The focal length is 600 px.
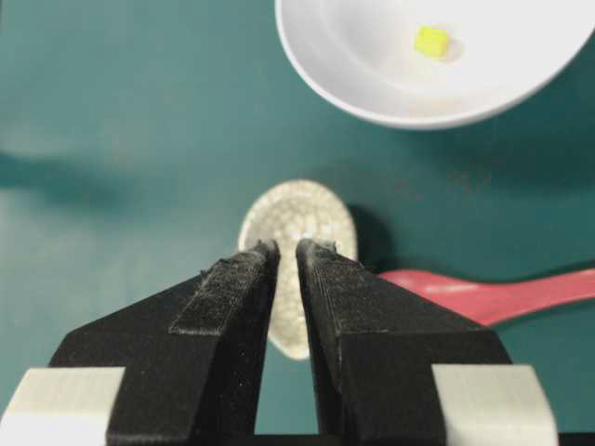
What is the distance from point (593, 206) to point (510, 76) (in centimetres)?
7.5

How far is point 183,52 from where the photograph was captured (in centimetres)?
40.1

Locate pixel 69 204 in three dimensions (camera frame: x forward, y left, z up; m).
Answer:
(0.398, 0.148, 0.018)

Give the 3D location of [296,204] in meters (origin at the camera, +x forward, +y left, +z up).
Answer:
(0.319, -0.001, 0.014)

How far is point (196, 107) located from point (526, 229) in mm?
213

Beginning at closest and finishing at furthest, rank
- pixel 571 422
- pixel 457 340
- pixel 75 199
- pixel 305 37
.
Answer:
pixel 457 340
pixel 571 422
pixel 305 37
pixel 75 199

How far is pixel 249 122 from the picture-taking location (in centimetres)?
37.1

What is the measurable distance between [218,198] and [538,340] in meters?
0.193

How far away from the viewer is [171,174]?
379 mm

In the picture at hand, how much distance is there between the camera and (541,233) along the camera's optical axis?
0.299 meters

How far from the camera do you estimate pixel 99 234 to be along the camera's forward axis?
0.384m

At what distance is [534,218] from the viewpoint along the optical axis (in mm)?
302

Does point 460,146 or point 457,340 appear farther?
point 460,146

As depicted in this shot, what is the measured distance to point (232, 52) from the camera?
1.275 ft

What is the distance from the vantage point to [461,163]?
32.2cm

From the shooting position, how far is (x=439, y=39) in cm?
31.5

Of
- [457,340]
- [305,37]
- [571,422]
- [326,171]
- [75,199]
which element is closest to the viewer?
[457,340]

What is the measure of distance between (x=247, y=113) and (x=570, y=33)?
0.186 meters

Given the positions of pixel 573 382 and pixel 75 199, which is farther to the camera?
pixel 75 199

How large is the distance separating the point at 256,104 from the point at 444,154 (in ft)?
0.396

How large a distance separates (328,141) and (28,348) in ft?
0.743

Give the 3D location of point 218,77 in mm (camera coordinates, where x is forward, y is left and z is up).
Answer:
(387, 48, 99)

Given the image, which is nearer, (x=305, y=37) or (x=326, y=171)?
(x=305, y=37)
